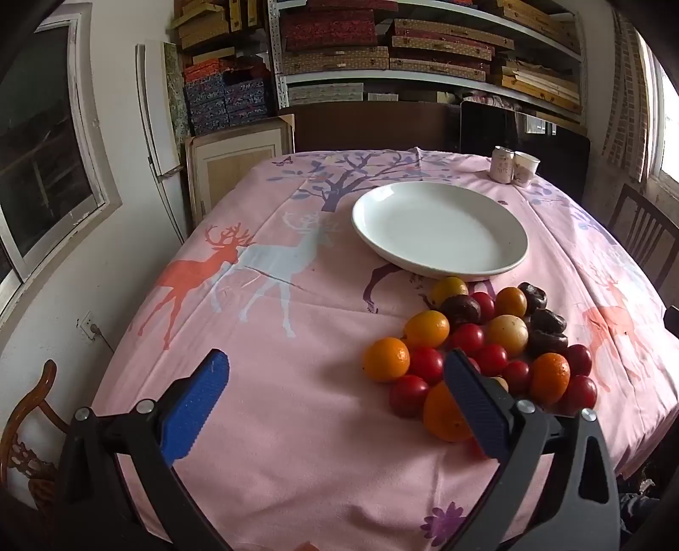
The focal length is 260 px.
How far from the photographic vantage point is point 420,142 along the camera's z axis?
3.875ft

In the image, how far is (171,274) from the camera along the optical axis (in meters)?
0.309

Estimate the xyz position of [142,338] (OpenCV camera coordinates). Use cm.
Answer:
(-21.3, 6.5, 22.4)

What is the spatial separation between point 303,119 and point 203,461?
4.671ft

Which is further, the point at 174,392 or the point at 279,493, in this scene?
the point at 279,493

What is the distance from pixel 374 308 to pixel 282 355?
0.339 ft

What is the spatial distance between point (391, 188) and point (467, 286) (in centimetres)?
22.7

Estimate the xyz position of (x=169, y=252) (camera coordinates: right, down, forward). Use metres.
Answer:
(-0.952, -0.154, 1.276)

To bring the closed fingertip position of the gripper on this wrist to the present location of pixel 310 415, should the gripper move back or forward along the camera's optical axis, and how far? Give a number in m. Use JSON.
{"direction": "forward", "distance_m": 0.047}

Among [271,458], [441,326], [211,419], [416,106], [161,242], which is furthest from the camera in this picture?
[161,242]

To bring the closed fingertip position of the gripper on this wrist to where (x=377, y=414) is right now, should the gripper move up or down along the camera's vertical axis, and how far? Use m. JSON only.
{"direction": "down", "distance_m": 0.067}

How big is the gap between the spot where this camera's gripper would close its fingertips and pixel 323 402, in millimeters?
83

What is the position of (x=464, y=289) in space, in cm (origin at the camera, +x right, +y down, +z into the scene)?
(12.7, 1.0, 23.6)

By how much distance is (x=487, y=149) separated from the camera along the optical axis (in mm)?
1075

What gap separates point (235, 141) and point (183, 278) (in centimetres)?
121.8

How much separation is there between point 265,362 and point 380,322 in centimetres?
11.5

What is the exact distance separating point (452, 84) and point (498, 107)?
27.3 cm

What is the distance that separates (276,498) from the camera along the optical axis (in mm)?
123

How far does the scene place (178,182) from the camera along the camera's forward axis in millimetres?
1288

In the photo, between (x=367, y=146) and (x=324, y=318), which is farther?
(x=367, y=146)

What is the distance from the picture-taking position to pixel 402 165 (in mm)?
619

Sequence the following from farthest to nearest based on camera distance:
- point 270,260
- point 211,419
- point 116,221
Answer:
point 116,221 → point 270,260 → point 211,419

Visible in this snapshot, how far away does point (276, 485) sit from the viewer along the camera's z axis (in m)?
0.132

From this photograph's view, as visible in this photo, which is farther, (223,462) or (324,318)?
(324,318)

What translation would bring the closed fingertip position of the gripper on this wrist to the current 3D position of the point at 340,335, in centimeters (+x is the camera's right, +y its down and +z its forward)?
(0.5, 1.8, 11.1)

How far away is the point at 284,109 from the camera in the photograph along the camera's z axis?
1.154 m

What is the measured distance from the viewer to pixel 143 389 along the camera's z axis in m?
0.178
